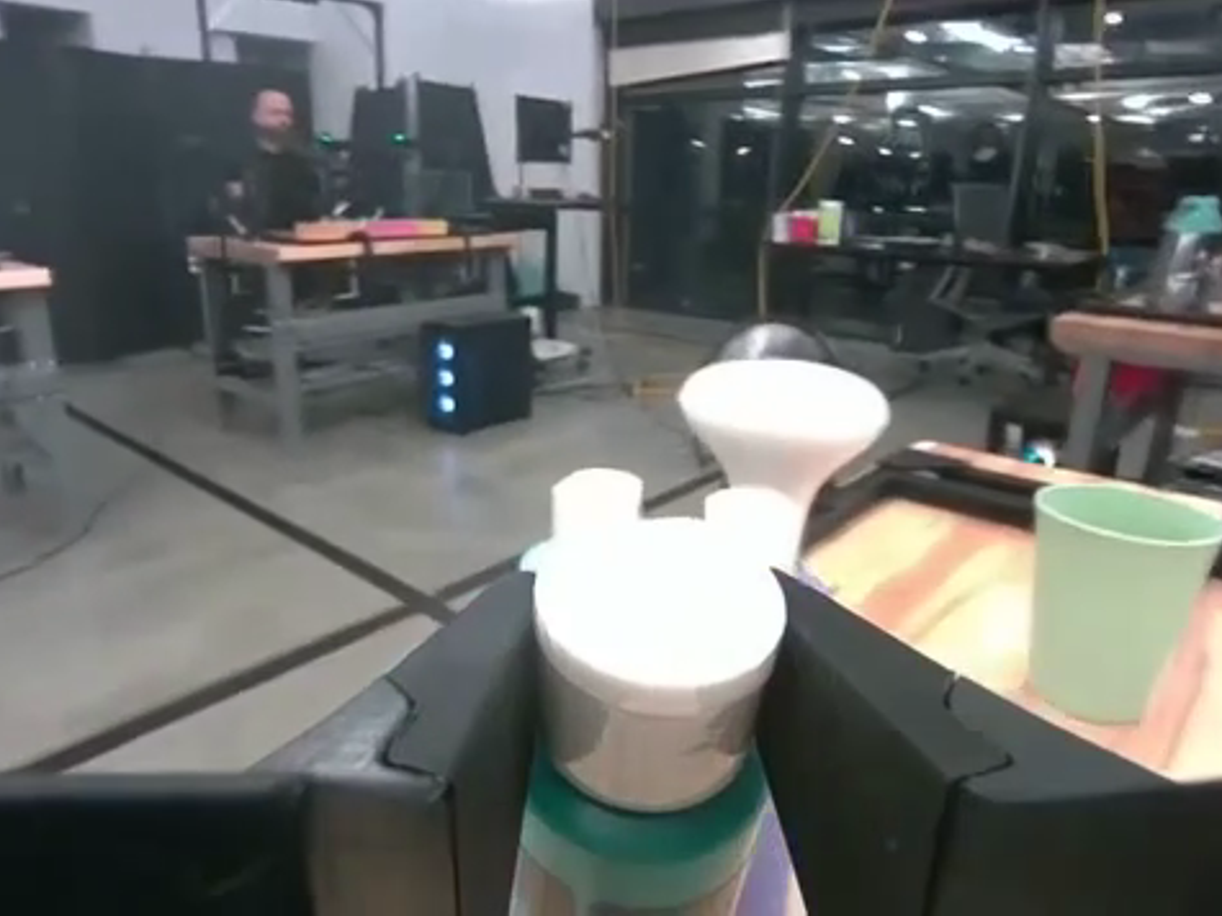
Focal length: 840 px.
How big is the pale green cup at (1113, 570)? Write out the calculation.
True span ≈ 12.0 cm
Edges: (1067, 710), (1139, 493)
Span in the image = √((1139 - 1067)² + (710 - 493)²) = 229 px
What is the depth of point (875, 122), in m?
4.28
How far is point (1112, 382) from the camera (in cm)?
170.1
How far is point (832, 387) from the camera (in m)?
0.38
